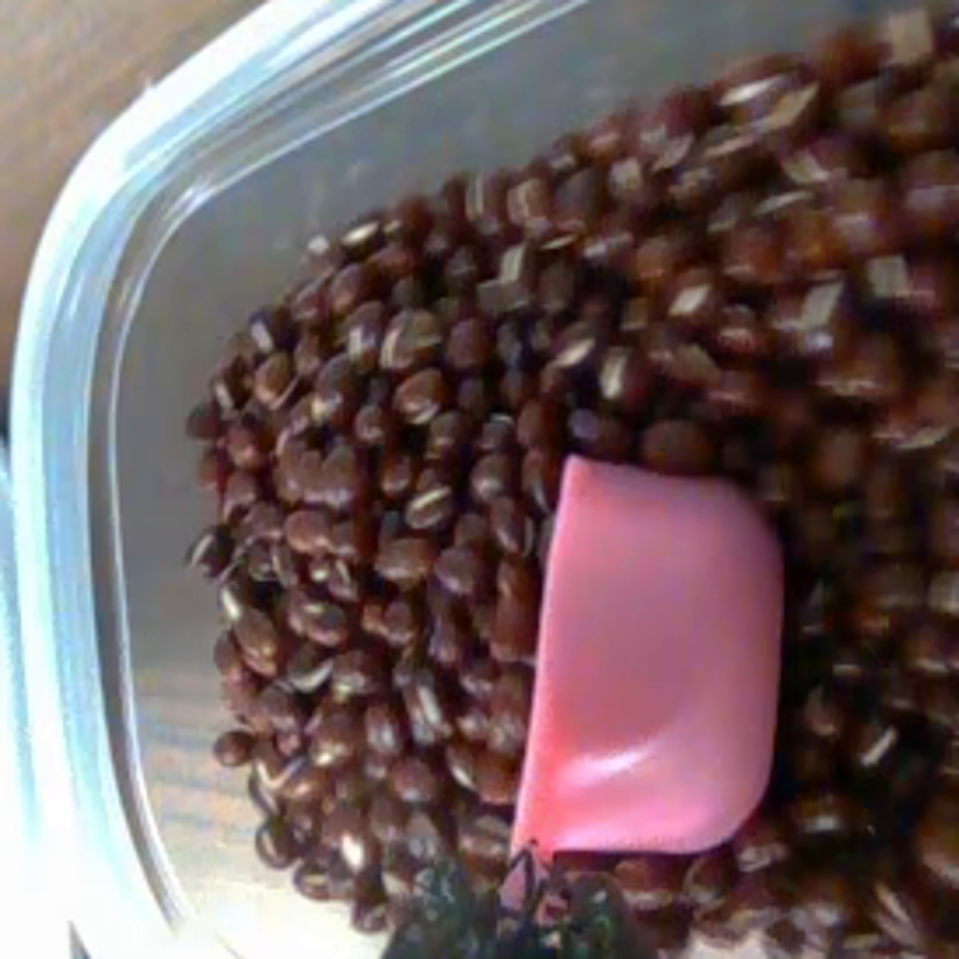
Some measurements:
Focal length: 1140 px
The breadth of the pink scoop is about 2.3 centimeters.
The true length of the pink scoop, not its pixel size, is 3.6 centimeters.
